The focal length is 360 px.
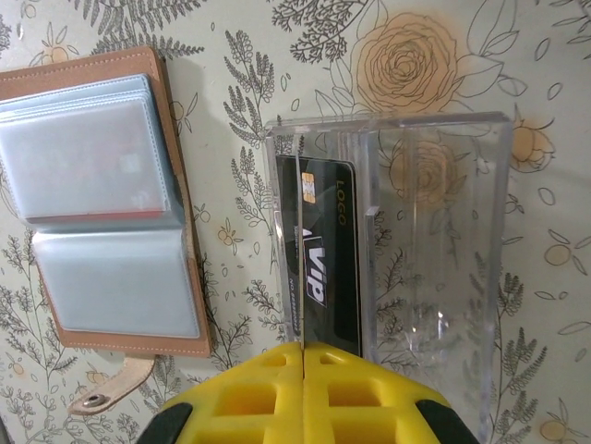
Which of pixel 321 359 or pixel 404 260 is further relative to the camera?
pixel 404 260

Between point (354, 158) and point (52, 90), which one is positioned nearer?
point (354, 158)

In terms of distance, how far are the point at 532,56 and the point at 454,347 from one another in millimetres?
126

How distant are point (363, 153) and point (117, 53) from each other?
129mm

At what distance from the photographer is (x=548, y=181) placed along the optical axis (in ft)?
0.46

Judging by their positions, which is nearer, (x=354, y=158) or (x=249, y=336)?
(x=354, y=158)

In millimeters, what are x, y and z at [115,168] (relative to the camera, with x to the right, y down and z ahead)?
(-88, -26, 173)

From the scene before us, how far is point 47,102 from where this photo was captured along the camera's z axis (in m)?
0.17

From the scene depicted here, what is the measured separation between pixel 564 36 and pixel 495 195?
0.06 m

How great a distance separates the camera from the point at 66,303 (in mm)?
209

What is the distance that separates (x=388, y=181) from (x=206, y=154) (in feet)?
0.28

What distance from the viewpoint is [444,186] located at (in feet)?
0.49

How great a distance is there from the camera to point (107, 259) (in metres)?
0.19

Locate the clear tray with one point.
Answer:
(443, 139)

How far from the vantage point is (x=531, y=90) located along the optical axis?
0.437 feet

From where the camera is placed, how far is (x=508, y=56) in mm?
132

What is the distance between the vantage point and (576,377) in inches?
6.29

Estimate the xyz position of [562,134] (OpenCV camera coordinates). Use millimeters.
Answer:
(100, -33, 135)
